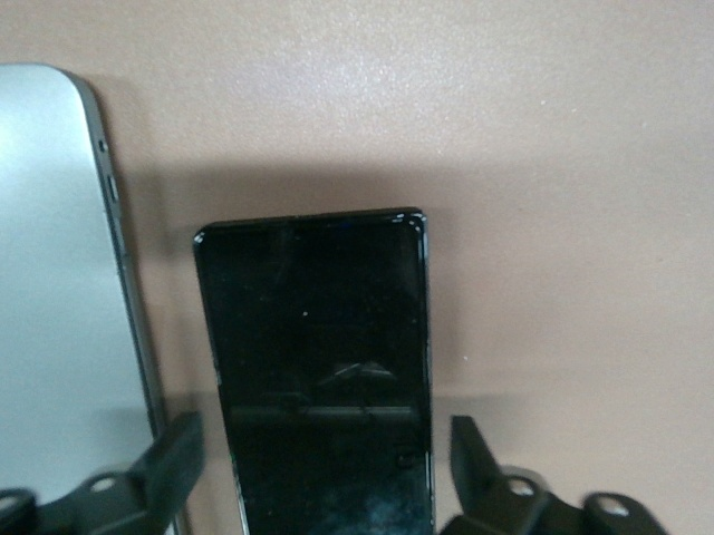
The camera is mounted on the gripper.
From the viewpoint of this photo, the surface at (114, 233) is 0.134 metres away.
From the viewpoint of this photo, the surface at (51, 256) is 0.134 metres away.
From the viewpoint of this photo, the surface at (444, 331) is 0.152 metres away.
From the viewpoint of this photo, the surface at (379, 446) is 0.151 metres away.
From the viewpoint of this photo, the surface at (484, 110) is 0.132 metres away.
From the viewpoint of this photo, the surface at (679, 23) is 0.126 metres away.
